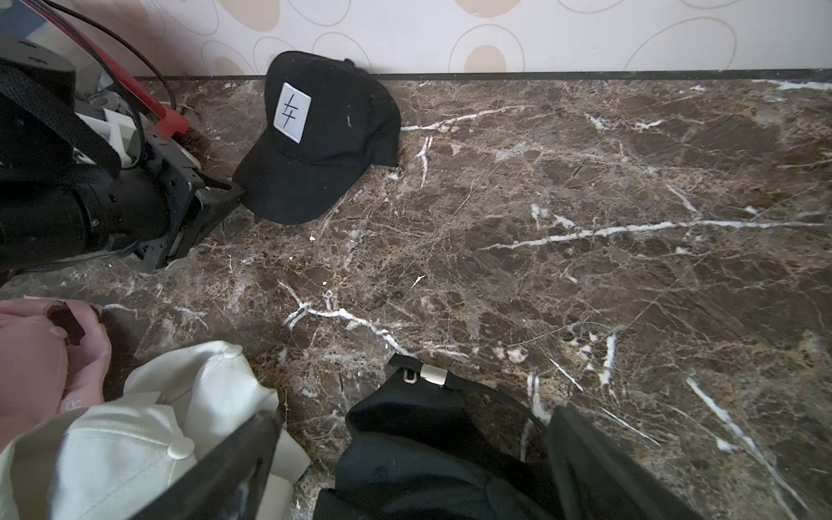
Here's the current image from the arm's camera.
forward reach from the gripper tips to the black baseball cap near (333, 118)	11.5 in
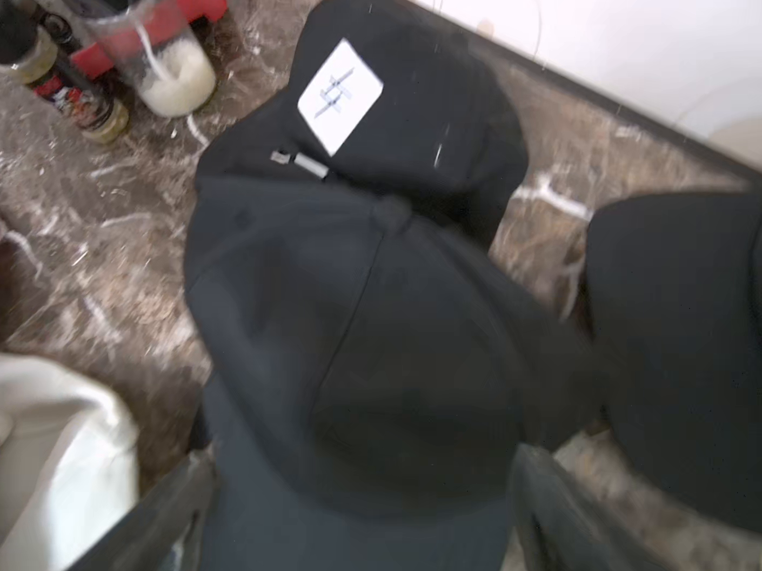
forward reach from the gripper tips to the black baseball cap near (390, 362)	1.5 in
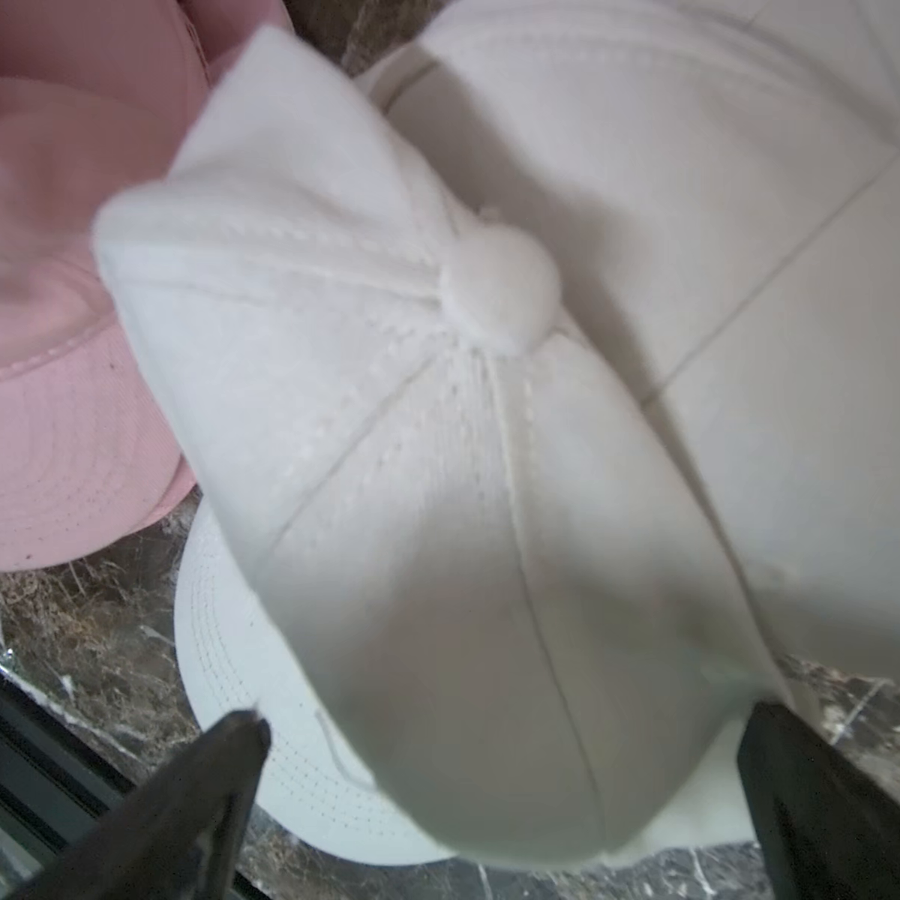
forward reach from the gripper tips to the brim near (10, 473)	3.1 in
